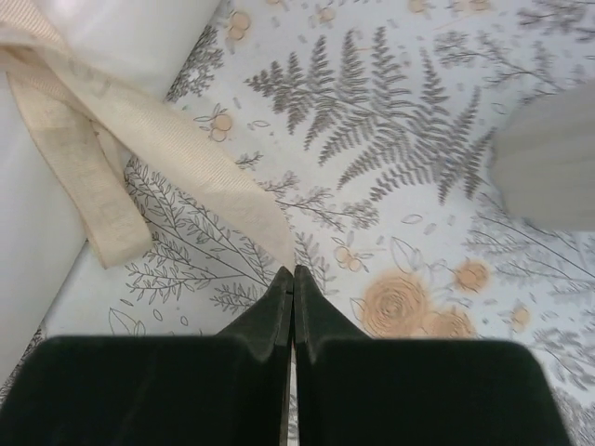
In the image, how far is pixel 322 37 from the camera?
0.711 feet

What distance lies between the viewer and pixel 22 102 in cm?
14.4

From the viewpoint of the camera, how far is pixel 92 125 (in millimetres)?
166

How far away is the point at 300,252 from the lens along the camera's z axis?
0.220 meters

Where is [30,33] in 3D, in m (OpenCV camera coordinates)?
(-0.102, -0.074, 0.138)

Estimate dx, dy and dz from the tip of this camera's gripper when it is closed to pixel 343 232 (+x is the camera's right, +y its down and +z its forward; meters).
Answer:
(0.029, -0.016, 0.073)

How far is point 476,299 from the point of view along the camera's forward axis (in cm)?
23.5

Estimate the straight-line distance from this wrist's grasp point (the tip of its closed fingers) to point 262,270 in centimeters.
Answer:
7.1

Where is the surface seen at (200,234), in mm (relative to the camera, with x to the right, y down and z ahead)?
(-57, 4, 212)

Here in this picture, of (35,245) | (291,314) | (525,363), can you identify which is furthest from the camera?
(35,245)

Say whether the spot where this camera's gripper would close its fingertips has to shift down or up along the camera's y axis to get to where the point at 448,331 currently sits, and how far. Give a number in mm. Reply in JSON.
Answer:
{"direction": "down", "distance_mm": 48}

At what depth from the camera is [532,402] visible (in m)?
0.030

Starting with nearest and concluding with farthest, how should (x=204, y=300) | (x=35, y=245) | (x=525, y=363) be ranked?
1. (x=525, y=363)
2. (x=35, y=245)
3. (x=204, y=300)

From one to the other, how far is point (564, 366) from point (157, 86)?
0.309 meters

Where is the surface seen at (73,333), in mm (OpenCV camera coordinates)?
(-127, 60, 206)

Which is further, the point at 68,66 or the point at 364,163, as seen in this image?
the point at 364,163

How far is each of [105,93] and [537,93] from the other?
0.253m

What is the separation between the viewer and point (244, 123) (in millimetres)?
213

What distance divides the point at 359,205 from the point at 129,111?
0.134m

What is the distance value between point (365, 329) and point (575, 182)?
5.33 inches

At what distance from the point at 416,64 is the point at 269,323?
0.201m

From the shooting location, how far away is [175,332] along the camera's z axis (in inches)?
8.36

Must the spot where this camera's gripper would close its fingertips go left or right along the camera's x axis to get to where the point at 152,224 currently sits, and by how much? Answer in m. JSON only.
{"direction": "left", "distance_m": 0.082}

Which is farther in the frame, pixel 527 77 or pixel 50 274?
pixel 527 77

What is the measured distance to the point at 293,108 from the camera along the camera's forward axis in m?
0.216

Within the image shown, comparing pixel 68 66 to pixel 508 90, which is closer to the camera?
pixel 68 66

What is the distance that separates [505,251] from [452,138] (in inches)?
3.20
